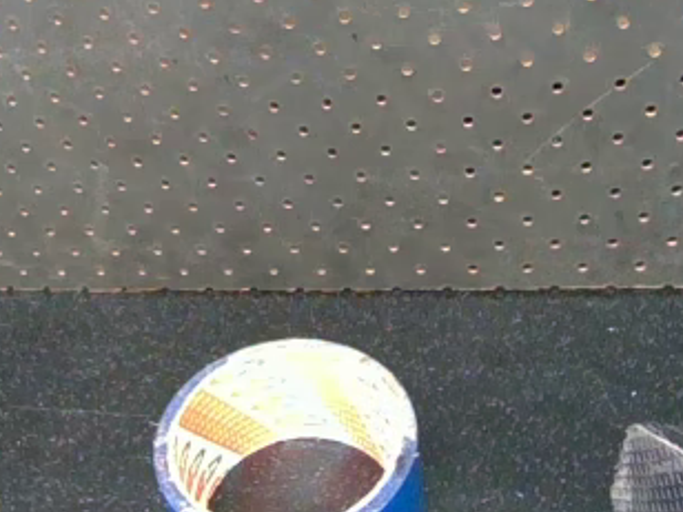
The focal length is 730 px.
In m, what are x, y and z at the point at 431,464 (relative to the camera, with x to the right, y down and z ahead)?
(0.034, 0.081, 0.292)

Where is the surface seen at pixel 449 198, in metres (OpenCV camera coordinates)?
(0.051, -0.028, 0.354)

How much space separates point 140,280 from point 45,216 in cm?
6.5

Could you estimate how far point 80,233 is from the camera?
0.401 meters

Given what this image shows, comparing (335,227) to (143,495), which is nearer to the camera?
(143,495)

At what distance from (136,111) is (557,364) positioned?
0.766 ft

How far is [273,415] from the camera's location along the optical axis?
29.6 cm

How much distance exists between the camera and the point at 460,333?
1.161ft

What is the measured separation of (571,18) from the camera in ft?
0.994

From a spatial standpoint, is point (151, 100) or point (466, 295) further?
point (466, 295)

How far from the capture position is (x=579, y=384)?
0.320 metres

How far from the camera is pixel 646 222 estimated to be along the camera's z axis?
13.59 inches

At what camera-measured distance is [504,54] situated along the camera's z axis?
0.316 meters

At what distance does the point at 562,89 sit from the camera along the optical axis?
1.047 feet

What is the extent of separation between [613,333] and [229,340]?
18.2cm

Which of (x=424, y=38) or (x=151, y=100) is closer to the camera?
(x=424, y=38)

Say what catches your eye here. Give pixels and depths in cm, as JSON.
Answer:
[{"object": "tape roll", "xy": [291, 477], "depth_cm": 29.2}]

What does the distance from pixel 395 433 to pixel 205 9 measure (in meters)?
0.208
